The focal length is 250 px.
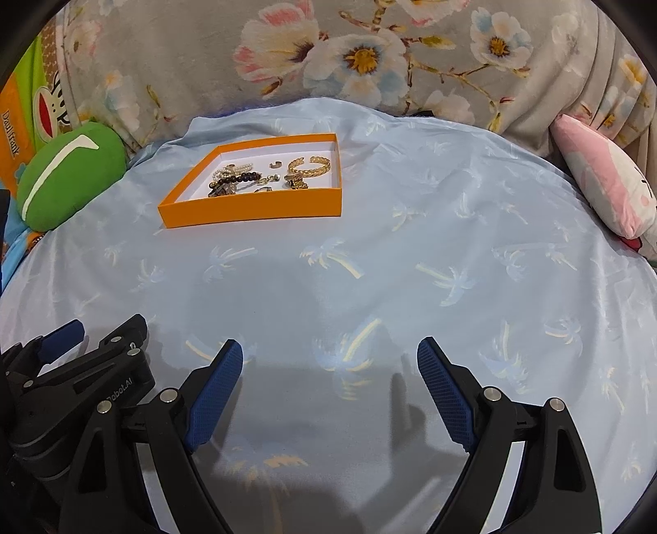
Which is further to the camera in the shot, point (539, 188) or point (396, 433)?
point (539, 188)

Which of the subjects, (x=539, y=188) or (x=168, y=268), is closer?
(x=168, y=268)

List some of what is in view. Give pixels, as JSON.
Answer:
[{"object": "pink plush pillow", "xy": [608, 185]}]

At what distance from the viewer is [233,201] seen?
0.757 ft

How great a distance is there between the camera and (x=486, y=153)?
1.302 feet

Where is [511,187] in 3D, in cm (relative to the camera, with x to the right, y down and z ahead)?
(29.8, -14.5, 32.3)

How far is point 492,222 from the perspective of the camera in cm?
24.5

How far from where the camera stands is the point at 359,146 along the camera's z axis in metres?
0.367

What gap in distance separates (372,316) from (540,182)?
1.602 ft

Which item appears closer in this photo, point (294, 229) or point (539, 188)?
point (294, 229)

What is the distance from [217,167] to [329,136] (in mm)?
190

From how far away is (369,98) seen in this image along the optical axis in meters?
0.445

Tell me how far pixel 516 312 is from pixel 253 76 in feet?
1.921

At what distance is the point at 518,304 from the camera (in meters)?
0.164

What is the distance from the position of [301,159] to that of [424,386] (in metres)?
0.332

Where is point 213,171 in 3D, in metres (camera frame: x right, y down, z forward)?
(-0.189, -0.170, 0.357)

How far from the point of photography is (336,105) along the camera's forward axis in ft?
1.369

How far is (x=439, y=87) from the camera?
404mm
